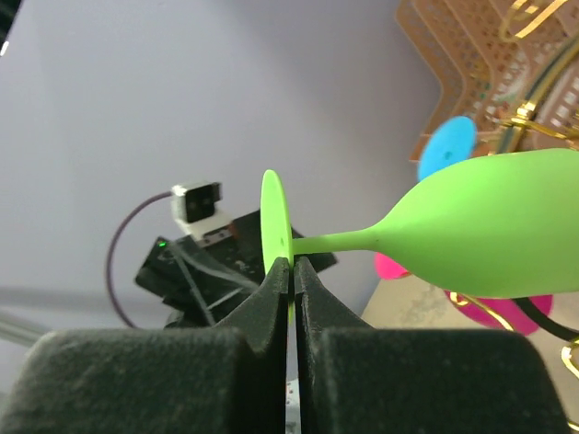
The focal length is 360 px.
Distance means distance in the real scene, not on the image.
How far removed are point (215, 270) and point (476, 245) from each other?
245mm

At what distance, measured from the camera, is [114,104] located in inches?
29.28

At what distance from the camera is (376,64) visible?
812mm

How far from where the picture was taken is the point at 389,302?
79.1 centimetres

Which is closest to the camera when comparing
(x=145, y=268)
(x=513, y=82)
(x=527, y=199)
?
(x=527, y=199)

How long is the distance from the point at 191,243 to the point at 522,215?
29.5 cm

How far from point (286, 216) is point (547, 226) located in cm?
11.2

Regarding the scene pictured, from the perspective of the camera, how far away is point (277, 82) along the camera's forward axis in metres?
0.787

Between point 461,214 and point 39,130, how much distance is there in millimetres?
833

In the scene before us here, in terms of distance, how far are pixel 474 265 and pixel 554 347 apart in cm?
38.9

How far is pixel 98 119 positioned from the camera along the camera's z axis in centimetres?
74.5

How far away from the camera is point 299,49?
78.1 cm

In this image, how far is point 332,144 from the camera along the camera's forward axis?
831 millimetres

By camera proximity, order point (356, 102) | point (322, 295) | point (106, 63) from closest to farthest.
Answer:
point (322, 295) → point (106, 63) → point (356, 102)

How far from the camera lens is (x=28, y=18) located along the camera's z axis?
0.693 meters

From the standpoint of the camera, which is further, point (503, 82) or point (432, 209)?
point (503, 82)

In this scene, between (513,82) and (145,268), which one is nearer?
(145,268)

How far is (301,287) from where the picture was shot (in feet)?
0.348

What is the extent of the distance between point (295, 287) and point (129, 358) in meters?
0.078

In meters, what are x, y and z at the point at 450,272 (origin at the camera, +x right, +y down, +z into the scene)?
(0.076, 0.026, 0.167)

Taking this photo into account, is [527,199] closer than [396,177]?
Yes

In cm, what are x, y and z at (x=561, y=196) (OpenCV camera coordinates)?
(11.8, -0.9, 15.3)

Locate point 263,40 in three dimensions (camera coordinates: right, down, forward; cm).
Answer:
(-5.4, -37.2, 76.6)
